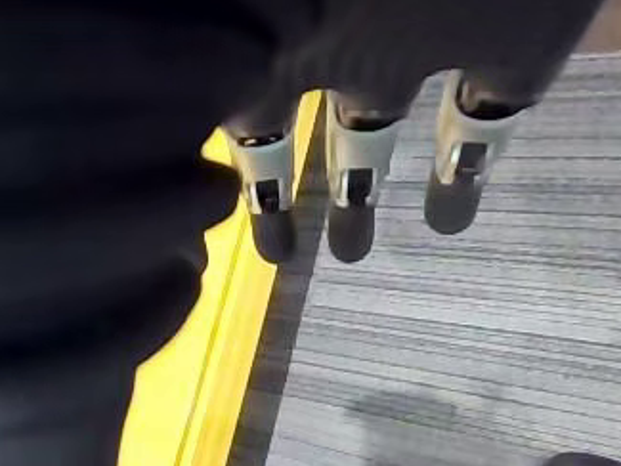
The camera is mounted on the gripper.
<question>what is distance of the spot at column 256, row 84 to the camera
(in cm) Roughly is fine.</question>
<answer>7 cm</answer>
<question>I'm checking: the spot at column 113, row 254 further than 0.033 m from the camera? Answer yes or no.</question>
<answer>Yes</answer>
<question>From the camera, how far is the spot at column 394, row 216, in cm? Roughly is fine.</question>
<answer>64 cm</answer>
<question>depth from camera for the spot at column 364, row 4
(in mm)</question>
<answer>84 mm</answer>
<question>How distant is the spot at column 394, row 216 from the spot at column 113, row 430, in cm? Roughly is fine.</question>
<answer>59 cm</answer>
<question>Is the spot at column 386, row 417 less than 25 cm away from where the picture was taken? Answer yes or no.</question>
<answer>No</answer>
